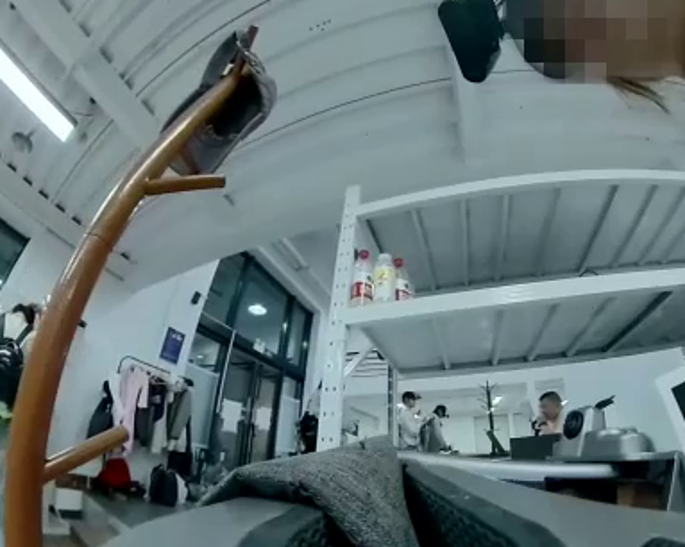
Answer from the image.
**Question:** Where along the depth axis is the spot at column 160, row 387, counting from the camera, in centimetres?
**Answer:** 288.2 cm.

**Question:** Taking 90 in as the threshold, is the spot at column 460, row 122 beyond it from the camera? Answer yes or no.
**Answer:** No.

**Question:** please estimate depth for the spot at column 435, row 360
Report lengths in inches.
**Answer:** 38.9 in.

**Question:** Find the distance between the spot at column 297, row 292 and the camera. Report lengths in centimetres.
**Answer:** 639.0 cm.

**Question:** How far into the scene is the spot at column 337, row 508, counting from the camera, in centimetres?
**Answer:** 6.3 cm.

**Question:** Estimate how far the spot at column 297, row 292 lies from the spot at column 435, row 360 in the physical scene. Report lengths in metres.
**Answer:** 5.584 m.

